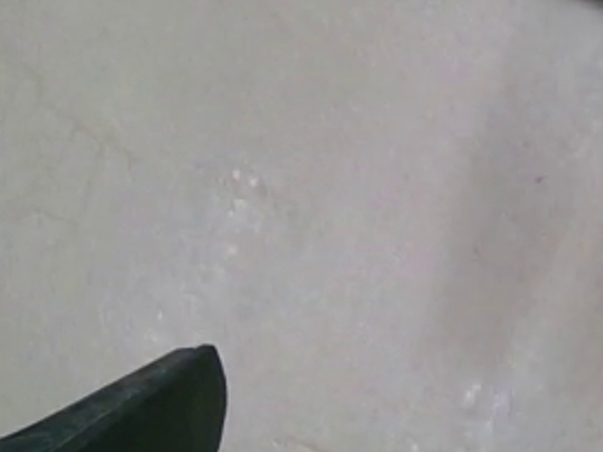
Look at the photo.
1. i need the depth for point [80, 373]
Report lengths in centimetres. Tell me briefly.
It's about 30.4 cm away.
2. distance from camera to point [269, 326]? Report lengths in centimetres. Tell me briefly.
28.4 cm.
3. Checking: how far is point [544, 235] from point [338, 284]? Report lengths in centimetres. Tell me briefly.
About 6.0 cm apart.
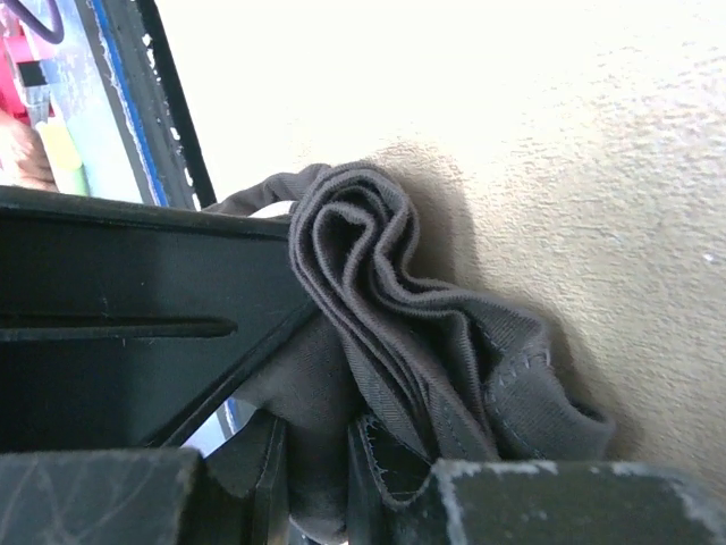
4. i need the depth for point [252, 99]
Report lengths in centimetres. Tell me briefly.
It's about 14.9 cm away.
5. distance from camera to point [543, 143]? Report lengths in centimetres. Tell me briefly.
7.3 cm.
6. Checking: how far is point [398, 208] from point [252, 99]? Report lengths in centimetres. Tell me briefly.
About 8.1 cm apart.
